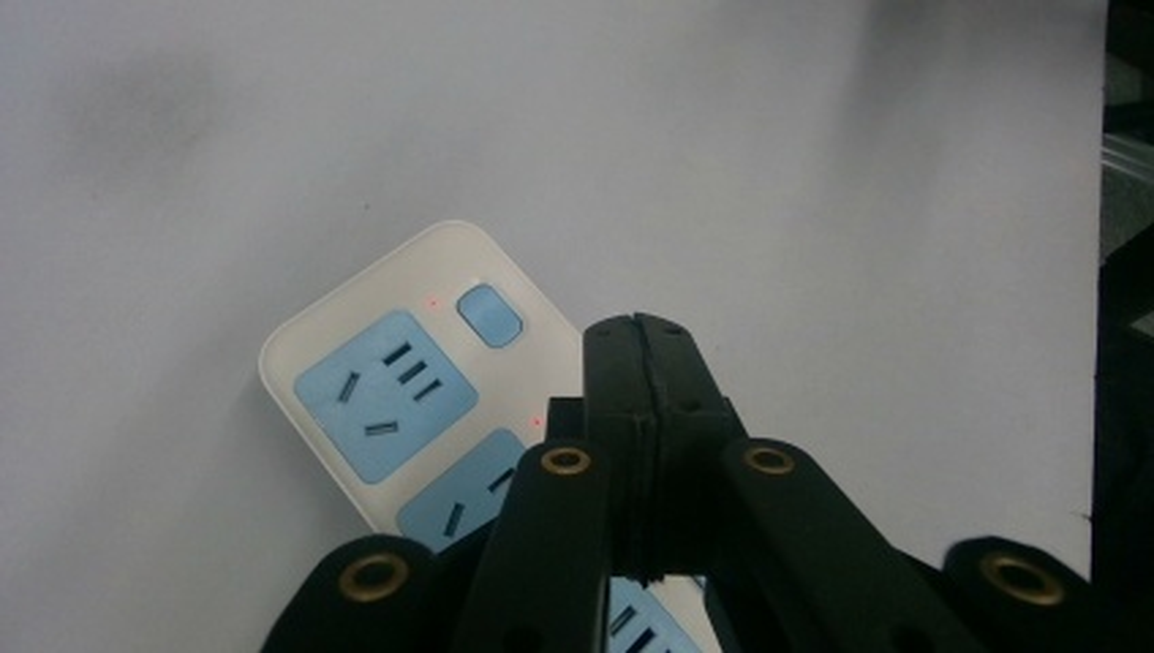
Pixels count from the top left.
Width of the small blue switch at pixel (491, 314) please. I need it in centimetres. approx. 1.2 centimetres
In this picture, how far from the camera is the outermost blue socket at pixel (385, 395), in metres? approx. 0.148 metres
